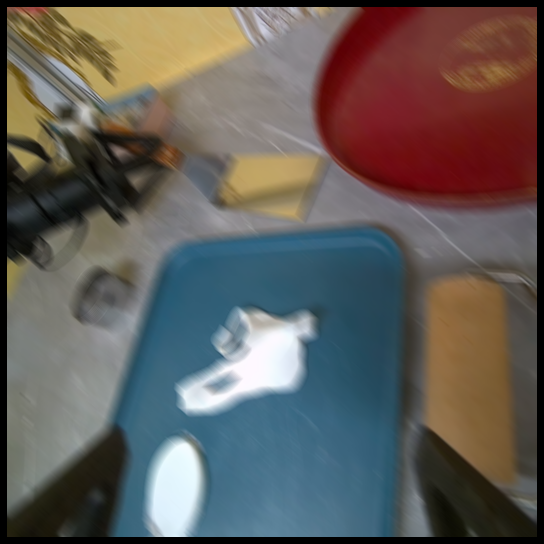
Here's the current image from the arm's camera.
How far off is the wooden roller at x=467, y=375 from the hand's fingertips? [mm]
The fingertips are 120 millimetres from the wooden roller at x=467, y=375.
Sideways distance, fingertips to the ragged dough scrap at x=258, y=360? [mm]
Should be 6 millimetres left.
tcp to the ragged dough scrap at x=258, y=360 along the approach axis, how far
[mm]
127 millimetres or so.
